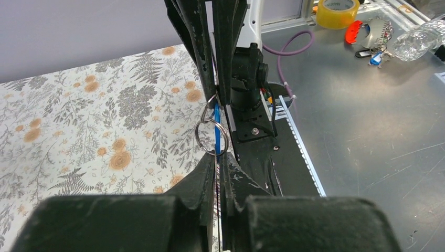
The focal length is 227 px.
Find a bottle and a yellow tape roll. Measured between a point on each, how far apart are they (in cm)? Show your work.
Bottle: at (420, 42), depth ≈ 49.2 cm
Yellow tape roll: at (338, 11), depth ≈ 59.9 cm
Offset across the image ≈ 17.7 cm
Depth offset = 59.9 - 49.2 = 10.7 cm
Straight-line distance = √(offset across the image² + depth offset²) = √(17.7² + 10.7²) = 20.7 cm
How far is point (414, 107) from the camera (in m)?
0.450
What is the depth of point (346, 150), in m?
0.415
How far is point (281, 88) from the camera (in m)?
0.523
